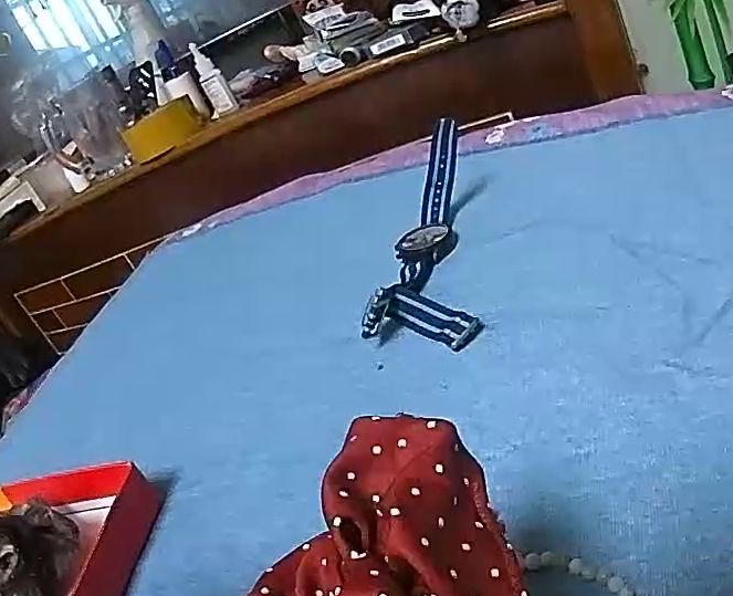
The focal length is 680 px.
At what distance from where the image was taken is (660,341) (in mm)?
294

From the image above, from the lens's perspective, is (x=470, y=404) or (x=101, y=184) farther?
(x=101, y=184)

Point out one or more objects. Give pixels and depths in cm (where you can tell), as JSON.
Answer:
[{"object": "white bead bracelet", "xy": [606, 595]}, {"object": "cluttered wooden counter", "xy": [286, 107], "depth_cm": 80.2}, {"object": "blue-striped watch", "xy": [425, 241], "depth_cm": 45.6}, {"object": "red polka-dot scrunchie", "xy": [397, 541], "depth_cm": 11.8}]

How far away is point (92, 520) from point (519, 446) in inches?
9.39

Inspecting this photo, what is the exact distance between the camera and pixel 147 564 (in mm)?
307

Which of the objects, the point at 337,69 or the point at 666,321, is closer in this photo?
the point at 666,321

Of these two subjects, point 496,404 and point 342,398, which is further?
point 342,398

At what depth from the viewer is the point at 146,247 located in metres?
0.982

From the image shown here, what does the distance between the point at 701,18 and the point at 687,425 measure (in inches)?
28.69

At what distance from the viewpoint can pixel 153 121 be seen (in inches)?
33.55

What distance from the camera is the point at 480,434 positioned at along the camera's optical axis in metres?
0.291

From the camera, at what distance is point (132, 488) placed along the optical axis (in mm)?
326

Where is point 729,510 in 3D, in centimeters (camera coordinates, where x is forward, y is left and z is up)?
(20.4, -12.7, -6.8)

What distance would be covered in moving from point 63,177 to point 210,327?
0.616 metres

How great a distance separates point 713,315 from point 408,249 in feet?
0.699

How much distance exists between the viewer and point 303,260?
53.8 centimetres

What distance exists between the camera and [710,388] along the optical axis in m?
0.257

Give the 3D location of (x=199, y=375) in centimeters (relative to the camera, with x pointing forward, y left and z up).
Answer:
(45.2, 11.4, -5.0)
